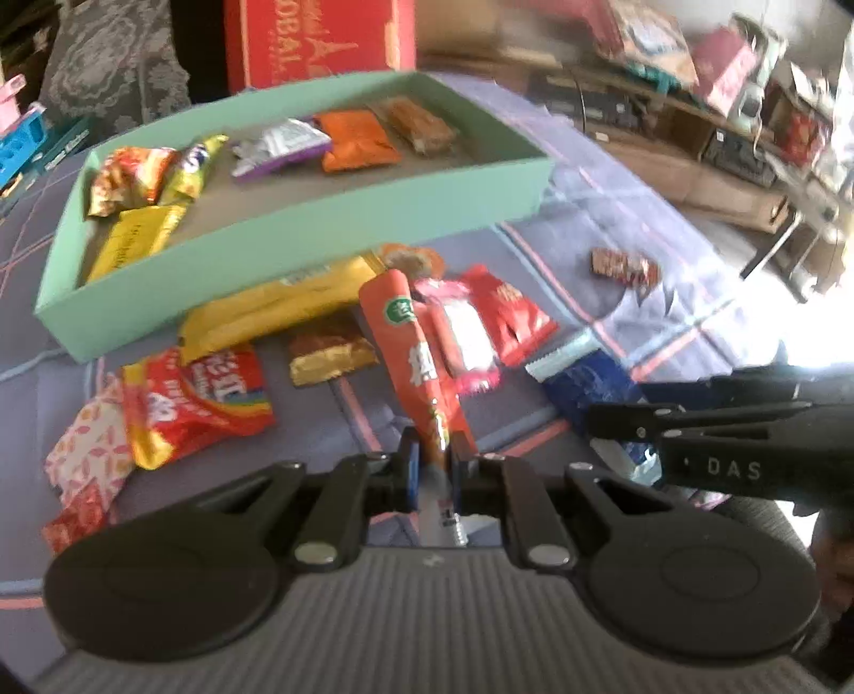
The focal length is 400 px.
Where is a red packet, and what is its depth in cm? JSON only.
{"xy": [507, 315], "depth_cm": 23.4}
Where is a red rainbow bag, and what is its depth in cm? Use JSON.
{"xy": [197, 401], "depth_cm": 17.3}
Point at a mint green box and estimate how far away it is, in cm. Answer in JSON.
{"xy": [374, 213], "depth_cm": 24.2}
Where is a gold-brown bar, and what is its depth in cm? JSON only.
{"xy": [332, 358], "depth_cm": 21.4}
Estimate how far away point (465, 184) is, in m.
0.260
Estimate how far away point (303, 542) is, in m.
0.061
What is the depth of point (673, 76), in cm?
73.0
